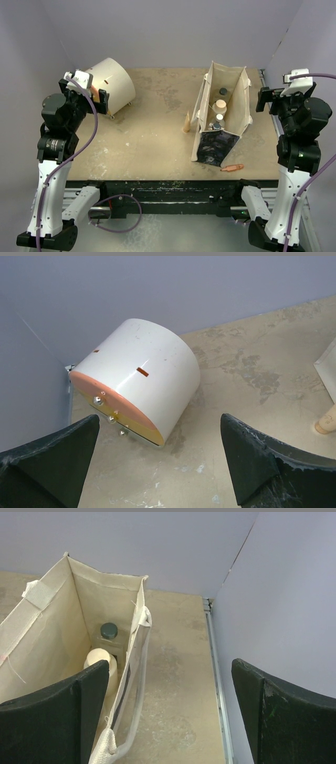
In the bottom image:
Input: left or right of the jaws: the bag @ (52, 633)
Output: left
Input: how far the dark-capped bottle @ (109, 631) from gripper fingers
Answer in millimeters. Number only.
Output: 316
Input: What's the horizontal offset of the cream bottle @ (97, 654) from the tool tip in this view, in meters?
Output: left: 0.15
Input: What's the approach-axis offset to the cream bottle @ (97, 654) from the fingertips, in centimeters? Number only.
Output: 16
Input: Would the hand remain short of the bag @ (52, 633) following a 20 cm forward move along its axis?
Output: no
